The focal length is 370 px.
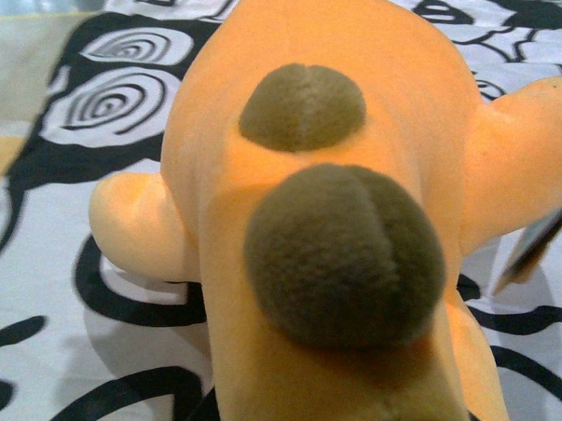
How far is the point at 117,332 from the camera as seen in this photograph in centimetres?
15.5

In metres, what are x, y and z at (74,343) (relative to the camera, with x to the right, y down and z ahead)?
(-0.085, 0.054, 0.150)

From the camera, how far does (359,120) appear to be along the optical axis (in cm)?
6.6

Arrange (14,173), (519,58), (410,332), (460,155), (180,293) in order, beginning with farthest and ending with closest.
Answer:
(519,58), (14,173), (180,293), (460,155), (410,332)

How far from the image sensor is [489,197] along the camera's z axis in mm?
115

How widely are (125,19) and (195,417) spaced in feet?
1.86

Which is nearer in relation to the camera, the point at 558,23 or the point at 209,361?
the point at 209,361

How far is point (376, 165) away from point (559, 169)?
0.285ft

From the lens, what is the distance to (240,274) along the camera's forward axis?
61 millimetres

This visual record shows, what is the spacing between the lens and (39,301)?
166mm

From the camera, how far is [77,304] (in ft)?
0.54

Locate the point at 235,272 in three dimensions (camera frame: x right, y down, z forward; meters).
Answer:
(-0.008, 0.010, 0.062)

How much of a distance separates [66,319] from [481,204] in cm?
16.8

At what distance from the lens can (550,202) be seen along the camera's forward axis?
0.12 m

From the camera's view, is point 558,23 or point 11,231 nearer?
point 11,231

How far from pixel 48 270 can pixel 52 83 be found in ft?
0.89

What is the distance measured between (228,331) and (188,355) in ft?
0.33

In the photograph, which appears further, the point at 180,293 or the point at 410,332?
the point at 180,293

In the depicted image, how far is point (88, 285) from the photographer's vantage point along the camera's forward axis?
0.17 meters

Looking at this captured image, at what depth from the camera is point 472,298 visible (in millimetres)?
184

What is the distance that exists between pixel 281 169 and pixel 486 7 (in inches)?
26.68

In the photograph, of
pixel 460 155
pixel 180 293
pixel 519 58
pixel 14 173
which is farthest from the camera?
pixel 519 58

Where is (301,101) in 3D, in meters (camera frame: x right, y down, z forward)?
(0.003, -0.018, 0.062)
